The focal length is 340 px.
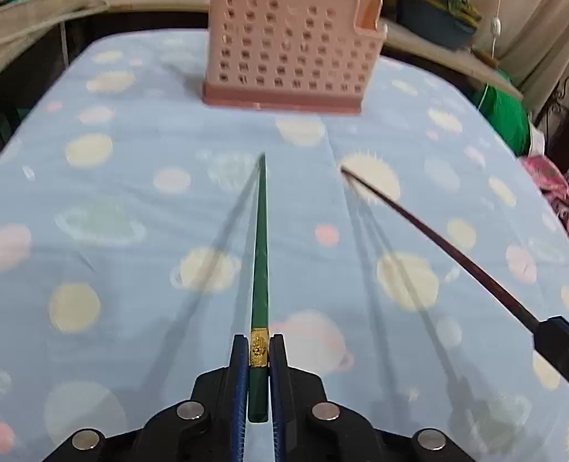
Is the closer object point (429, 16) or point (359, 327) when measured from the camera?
point (359, 327)

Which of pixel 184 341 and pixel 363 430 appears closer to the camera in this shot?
pixel 363 430

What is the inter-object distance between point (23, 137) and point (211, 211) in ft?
0.736

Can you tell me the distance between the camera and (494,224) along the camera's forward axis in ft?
1.034

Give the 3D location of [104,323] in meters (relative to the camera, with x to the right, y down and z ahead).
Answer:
(-0.106, 0.053, 0.176)

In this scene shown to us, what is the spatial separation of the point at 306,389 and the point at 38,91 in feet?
2.446

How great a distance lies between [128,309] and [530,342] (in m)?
0.318

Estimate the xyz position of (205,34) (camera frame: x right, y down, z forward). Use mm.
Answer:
(-123, -328, 491)

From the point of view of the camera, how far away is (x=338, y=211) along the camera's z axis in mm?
274

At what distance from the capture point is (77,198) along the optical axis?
0.751ft

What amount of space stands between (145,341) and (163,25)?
0.612 m

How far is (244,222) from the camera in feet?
0.811

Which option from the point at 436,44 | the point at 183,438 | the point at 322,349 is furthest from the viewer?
the point at 436,44

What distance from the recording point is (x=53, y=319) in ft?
0.551

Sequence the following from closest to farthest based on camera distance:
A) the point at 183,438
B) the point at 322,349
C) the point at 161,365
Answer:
the point at 183,438, the point at 161,365, the point at 322,349

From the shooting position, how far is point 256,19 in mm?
276

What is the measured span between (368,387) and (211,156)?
21.9 cm

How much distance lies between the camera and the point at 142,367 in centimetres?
16.6

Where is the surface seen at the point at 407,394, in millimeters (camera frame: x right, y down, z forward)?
(79, 100, 187)

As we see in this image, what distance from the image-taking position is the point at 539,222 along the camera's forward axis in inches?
13.79

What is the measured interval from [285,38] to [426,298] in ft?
0.866

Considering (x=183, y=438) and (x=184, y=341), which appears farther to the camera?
(x=184, y=341)

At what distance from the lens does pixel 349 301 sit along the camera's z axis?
22.2 centimetres
